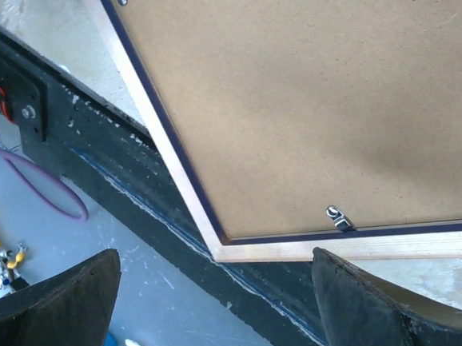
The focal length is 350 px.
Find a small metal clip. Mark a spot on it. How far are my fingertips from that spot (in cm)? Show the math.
Where the fingertips would meet: at (214, 258), depth ≈ 14.8 cm
Small metal clip: at (343, 225), depth ≈ 21.2 cm
Ahead = object depth − fingertip depth = 21.2 − 14.8 = 6.4 cm
Right of the fingertips ≈ 7.8 cm
Down from the fingertips ≈ -0.8 cm
Total distance = √(ahead² + right² + down²) = √(6.4² + 7.8² + (-0.8)²) = 10.1 cm
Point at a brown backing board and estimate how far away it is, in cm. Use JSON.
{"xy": [366, 107], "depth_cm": 17.2}
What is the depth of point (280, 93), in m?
0.194
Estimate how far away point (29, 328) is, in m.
0.077
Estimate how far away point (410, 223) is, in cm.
18.9
